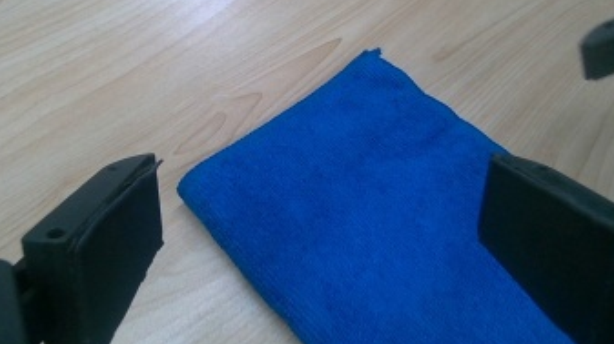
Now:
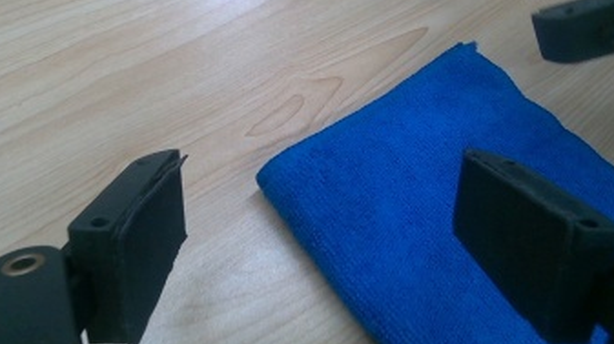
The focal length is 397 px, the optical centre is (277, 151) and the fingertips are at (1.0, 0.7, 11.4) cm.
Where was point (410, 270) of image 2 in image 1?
[315, 257]
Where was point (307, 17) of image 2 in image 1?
[230, 40]
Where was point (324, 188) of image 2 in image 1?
[233, 193]
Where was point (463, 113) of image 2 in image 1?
[367, 114]
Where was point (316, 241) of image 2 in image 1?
[227, 240]
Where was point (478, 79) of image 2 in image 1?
[381, 81]
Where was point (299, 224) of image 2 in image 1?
[213, 227]
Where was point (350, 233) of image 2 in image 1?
[257, 230]
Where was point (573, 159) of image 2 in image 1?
[466, 144]
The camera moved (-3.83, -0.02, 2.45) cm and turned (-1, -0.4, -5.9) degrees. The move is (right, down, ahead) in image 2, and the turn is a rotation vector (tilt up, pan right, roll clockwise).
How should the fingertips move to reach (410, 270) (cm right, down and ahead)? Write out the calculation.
In image 1: (315, 257)
Lens distortion: small
With the camera's turn undone = (315, 257) rotated by (1, 0.4, 5.9) degrees = (307, 253)
Parallax in x = 307 - 410 = -103 px
Pixels from centre = 307 - 277 = 30 px
Depth = (focal length · move right - pixels from centre · move ahead) / parallax = (397 · (-3.83) - 30 · 2.45) / (-103) = (-1520.51 - 73.5) / (-103) = -1594.01 / (-103) = 15.5 cm
Right of the camera = (x - centre x) · depth / focal length = (410 - 277) · 15.5 / 397 = 5.2 cm
Down from the camera = (y - centre y) · depth / focal length = (270 - 151) · 15.5 / 397 = 4.6 cm
Offset = (right, down, depth) - fingertips = (5.2, 4.6, 15.5) - (1.0, 0.7, 11.4) = (4.2, 3.9, 4.1) cm
Between the fingers? no
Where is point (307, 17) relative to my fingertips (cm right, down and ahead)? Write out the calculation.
In image 1: (230, 40)
Lens distortion: small
With the camera's turn undone = (230, 40) rotated by (1, 0.4, 5.9) degrees = (245, 28)
Parallax in x = 245 - 307 = -62 px
Pixels from centre = 245 - 277 = -32 px
Depth = (focal length · move right - pixels from centre · move ahead) / parallax = (397 · (-3.83) - (-32) · 2.45) / (-62) = (-1520.51 - (-78.4)) / (-62) = -1442.11 / (-62) = 23.3 cm
Right of the camera = (x - centre x) · depth / focal length = (307 - 277) · 23.3 / 397 = 1.8 cm
Down from the camera = (y - centre y) · depth / focal length = (17 - 151) · 23.3 / 397 = -7.9 cm
Offset = (right, down, depth) - fingertips = (1.8, -7.9, 23.3) - (1.0, 0.7, 11.4) = (0.8, -8.6, 11.9) cm
Between the fingers? no
